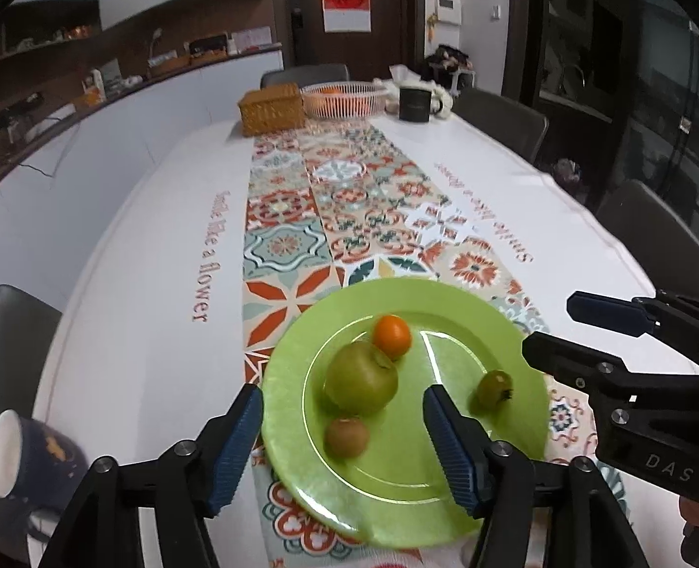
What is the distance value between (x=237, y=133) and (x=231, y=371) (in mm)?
727

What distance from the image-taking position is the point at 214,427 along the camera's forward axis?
0.083 metres

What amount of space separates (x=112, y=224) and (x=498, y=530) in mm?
646

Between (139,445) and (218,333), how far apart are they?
13.0 cm

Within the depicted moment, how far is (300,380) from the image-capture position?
21.2cm

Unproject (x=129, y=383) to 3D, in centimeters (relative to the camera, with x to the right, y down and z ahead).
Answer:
(-21.0, 8.9, 22.1)

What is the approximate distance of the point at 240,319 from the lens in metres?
0.273

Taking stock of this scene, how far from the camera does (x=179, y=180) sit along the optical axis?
1.730 ft

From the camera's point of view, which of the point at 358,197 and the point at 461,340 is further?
the point at 358,197

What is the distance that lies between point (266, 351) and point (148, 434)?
0.428 feet

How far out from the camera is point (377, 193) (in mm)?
428

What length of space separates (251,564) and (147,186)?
0.694 m

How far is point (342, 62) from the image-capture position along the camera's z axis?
176.0 centimetres

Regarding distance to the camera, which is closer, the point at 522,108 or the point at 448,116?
the point at 522,108

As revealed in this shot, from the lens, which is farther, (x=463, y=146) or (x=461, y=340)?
(x=463, y=146)

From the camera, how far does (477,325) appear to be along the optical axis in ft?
0.790

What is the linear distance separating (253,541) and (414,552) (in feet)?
0.351

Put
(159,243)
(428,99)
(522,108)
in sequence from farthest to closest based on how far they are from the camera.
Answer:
(428,99) → (522,108) → (159,243)

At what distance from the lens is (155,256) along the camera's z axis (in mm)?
352

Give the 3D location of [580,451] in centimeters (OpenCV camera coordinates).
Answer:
(19.4, 13.2, 16.6)

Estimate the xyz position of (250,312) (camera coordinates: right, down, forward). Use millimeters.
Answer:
(-94, 27, 278)

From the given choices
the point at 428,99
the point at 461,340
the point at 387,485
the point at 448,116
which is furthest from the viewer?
the point at 448,116

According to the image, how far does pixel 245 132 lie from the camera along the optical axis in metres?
0.660
